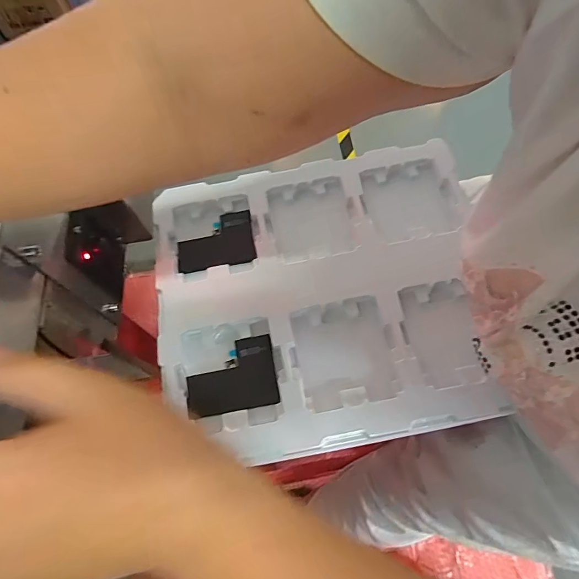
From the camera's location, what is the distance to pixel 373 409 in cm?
31.1

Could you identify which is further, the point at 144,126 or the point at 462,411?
the point at 462,411

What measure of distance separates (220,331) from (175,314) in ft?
0.15

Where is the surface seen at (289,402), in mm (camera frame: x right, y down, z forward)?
(0, 94, 319)

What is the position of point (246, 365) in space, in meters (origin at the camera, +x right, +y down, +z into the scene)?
(-0.038, 0.067, 0.340)

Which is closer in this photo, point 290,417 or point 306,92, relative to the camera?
point 306,92

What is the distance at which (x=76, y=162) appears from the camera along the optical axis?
180 millimetres

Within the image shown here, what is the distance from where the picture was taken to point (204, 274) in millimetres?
377

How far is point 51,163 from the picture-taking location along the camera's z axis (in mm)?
179

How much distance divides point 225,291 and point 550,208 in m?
0.26

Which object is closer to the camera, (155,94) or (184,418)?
(155,94)

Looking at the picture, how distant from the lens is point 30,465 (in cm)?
12.3

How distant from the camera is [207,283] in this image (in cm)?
36.7

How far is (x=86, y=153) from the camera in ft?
0.58

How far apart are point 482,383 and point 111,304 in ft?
1.13

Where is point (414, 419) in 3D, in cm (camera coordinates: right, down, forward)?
(9.9, 10.2, 30.4)

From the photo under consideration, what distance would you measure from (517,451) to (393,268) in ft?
0.75

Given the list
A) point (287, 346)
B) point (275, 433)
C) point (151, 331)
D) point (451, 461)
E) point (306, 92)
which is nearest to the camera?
point (306, 92)

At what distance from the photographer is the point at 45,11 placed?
150.4cm

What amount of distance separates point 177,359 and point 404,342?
0.20 m

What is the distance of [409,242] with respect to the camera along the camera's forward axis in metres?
0.37

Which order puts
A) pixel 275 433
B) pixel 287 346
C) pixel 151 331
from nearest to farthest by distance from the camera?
pixel 275 433 < pixel 287 346 < pixel 151 331

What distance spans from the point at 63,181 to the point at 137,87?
6.1cm
